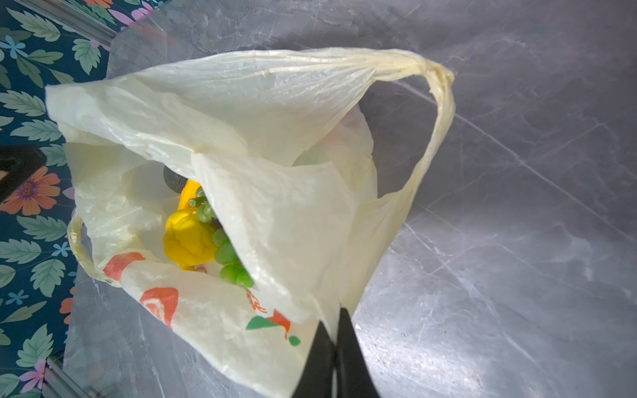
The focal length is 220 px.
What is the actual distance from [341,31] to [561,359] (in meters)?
0.330

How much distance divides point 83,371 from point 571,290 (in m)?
0.749

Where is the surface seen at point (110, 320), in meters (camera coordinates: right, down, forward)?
(-0.408, 0.220, 0.409)

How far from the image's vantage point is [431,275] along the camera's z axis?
18.8cm

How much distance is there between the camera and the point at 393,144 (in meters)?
0.214

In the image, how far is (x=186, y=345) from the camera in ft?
1.025

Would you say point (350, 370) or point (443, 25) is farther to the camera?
point (443, 25)

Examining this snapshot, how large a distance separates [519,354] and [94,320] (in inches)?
26.43

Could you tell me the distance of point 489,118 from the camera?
183 millimetres

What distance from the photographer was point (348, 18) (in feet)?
0.828

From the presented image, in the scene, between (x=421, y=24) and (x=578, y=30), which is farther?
(x=421, y=24)

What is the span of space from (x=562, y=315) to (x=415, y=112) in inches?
6.99

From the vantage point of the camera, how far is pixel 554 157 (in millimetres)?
162

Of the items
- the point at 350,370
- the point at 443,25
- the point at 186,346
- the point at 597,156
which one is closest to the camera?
the point at 350,370

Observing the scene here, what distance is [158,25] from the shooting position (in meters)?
0.449

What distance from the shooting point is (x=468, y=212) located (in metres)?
0.182

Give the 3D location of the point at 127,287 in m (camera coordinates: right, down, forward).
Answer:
(-0.156, 0.068, 0.170)

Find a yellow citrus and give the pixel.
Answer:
(188, 237)
